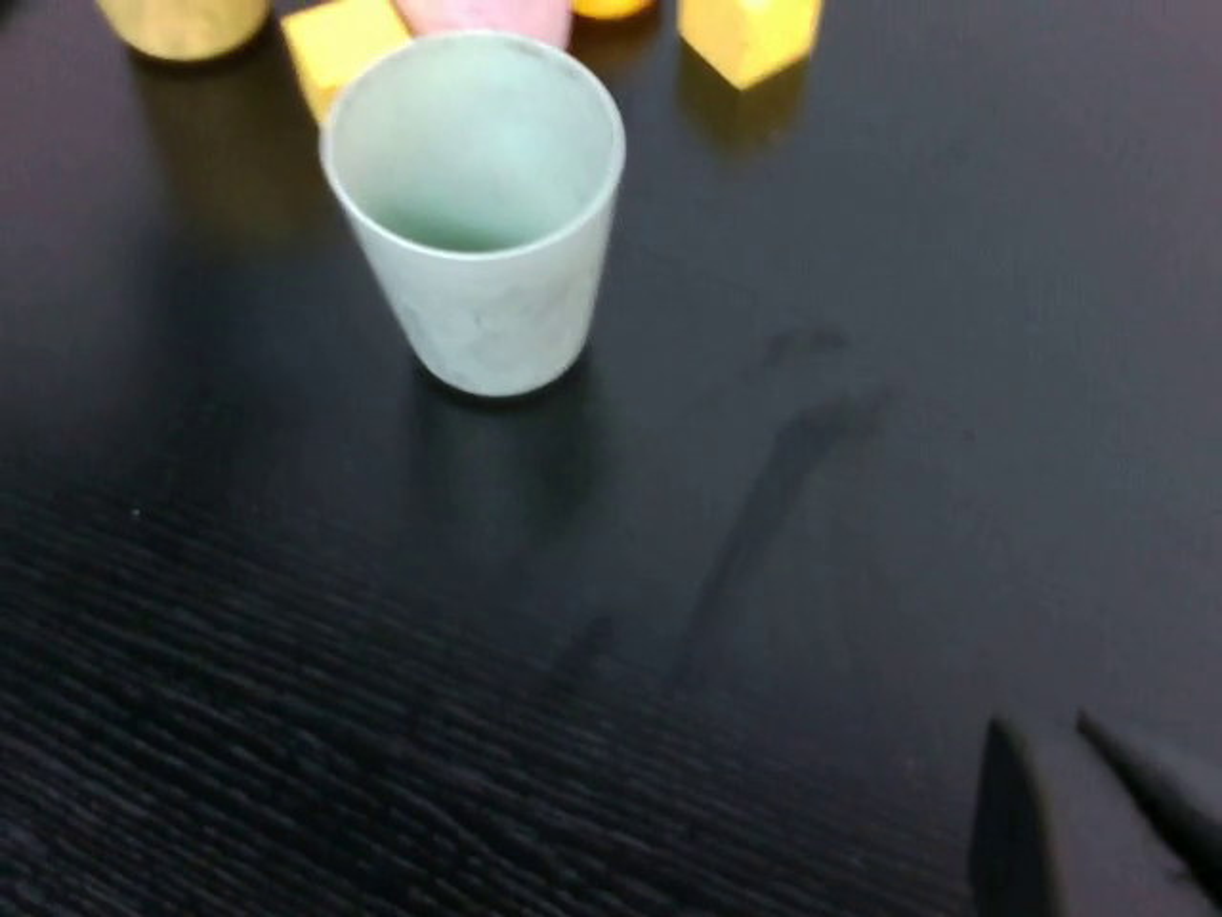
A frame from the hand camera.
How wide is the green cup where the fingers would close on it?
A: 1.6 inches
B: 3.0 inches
B
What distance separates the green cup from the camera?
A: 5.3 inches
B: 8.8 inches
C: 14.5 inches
C
